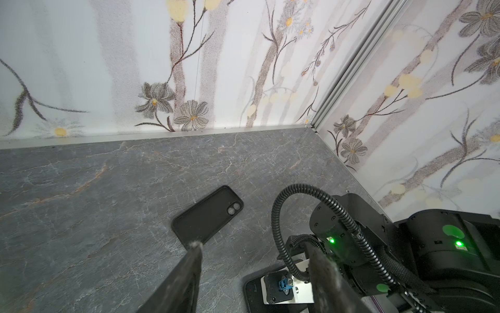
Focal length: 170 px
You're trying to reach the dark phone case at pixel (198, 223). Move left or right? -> left
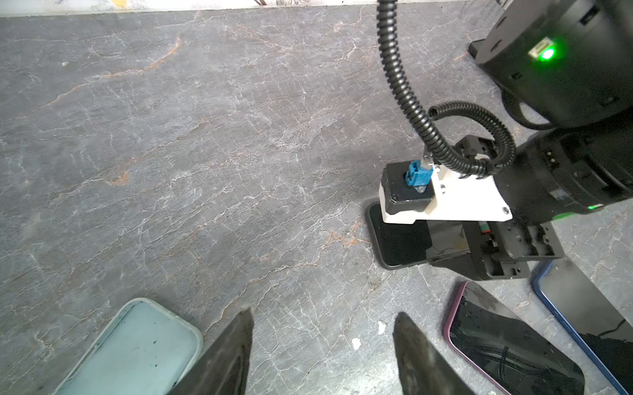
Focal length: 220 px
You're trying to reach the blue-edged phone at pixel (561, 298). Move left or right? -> right
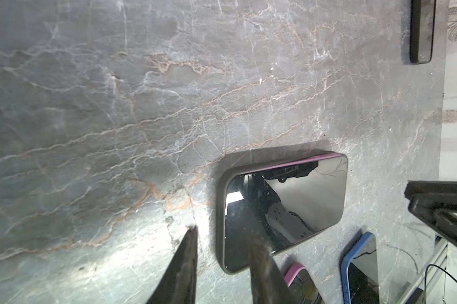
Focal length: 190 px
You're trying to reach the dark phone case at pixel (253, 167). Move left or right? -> right
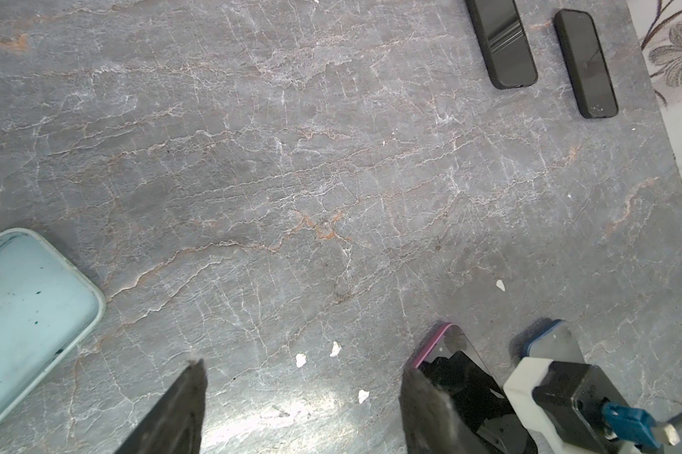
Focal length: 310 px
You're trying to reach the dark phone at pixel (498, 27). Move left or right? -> right
